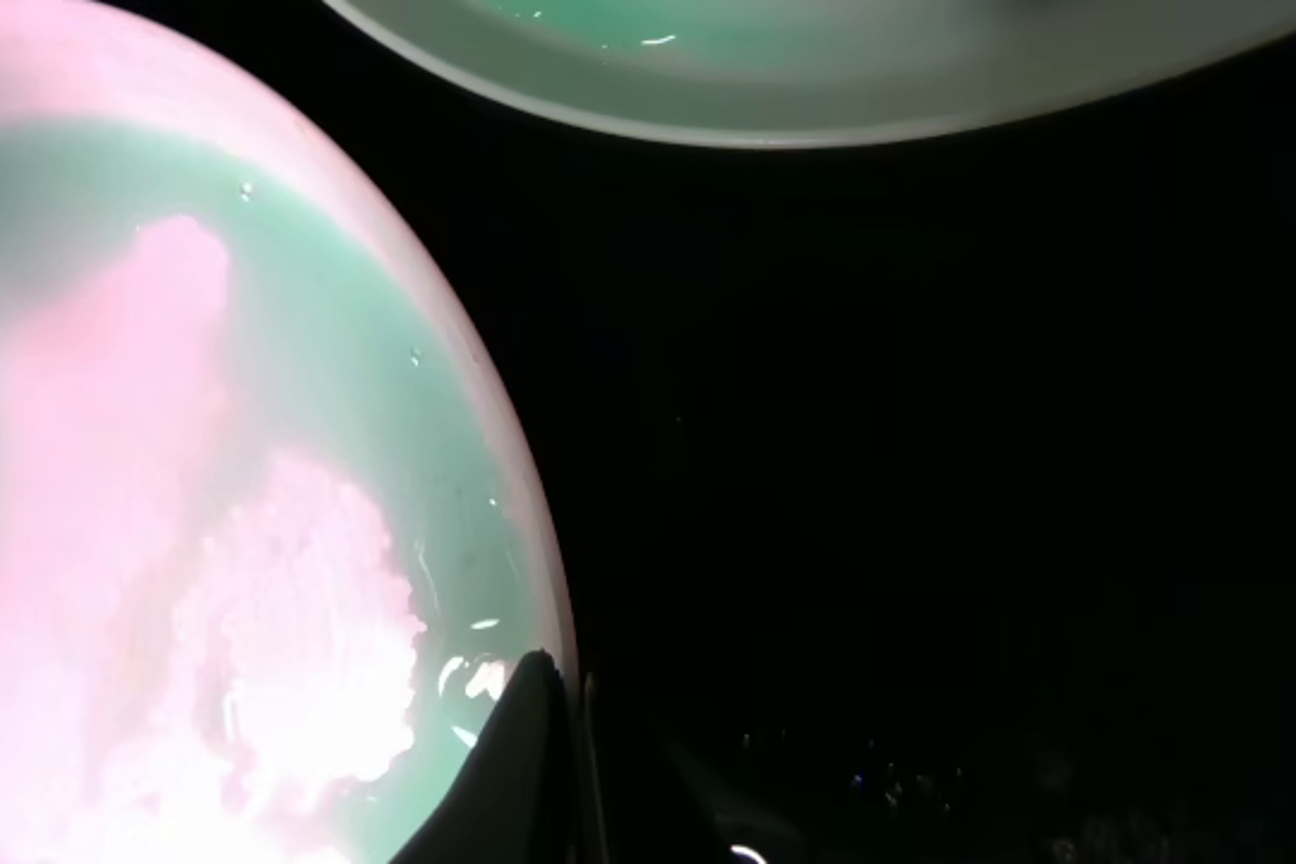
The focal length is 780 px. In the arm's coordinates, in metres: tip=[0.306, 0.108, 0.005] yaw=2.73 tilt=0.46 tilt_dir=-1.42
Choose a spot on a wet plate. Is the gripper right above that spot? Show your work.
Wet plate: pixel (718, 73)
Going straight down, the gripper lands at: (579, 674)
Gap right in the image ≈ 0.018 m
Gap up in the image ≈ 0.080 m
Image right, in the arm's axes = (cos(yaw), sin(yaw)) = (cos(2.73), sin(2.73)) = (-0.916, 0.400)
Image up, in the arm's axes = (-sin(yaw), cos(yaw)) = (-0.400, -0.916)
Move = gap right × image right + gap up × image up = 0.018 × (-0.916, 0.400) + 0.080 × (-0.400, -0.916) = (-0.048, -0.066) m
Target = tip + move = (0.306, 0.108) + (-0.048, -0.066) = (0.258, 0.042) m
Length of the move = √((-0.048)² + (-0.066)²) = 0.082 m
Lined up (within 0.02 m)? 0.082 ≥ 0.02, so no
